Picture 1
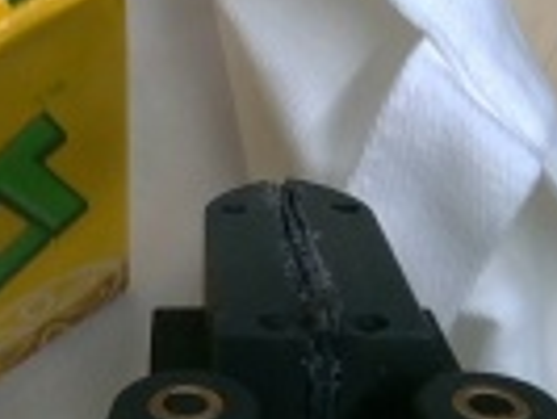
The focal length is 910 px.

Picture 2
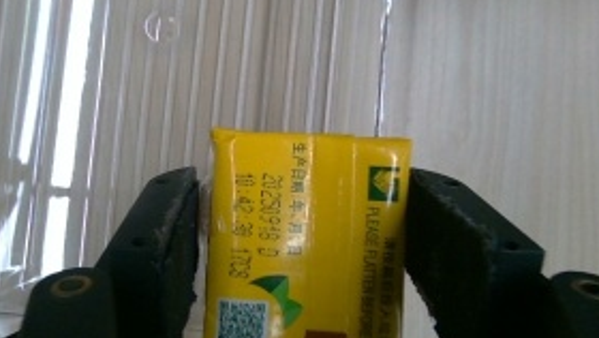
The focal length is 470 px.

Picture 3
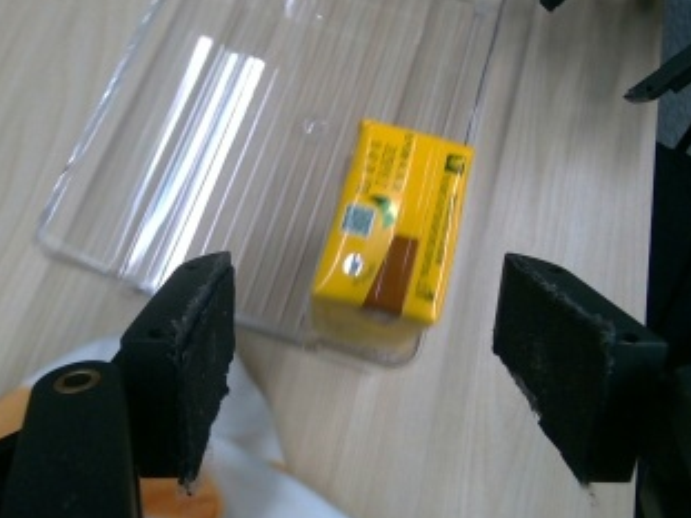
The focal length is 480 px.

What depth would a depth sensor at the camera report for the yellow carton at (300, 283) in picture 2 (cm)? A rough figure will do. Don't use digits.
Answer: eight centimetres
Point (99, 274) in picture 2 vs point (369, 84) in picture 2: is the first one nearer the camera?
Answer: yes
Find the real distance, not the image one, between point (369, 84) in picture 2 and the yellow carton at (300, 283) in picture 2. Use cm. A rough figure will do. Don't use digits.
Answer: fifteen centimetres
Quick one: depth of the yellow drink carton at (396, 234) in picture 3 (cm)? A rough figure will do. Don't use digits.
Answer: fifteen centimetres
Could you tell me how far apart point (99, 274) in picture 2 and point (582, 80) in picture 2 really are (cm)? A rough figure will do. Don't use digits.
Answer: twenty-three centimetres
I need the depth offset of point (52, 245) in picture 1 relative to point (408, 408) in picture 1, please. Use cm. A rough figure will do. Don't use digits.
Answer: seven centimetres
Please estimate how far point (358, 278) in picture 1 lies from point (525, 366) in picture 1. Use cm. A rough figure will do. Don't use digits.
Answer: seven centimetres
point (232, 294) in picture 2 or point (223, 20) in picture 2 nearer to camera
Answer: point (232, 294) in picture 2
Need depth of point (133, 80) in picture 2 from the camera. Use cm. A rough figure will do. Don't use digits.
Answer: twenty centimetres
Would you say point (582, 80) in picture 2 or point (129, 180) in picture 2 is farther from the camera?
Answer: point (582, 80) in picture 2
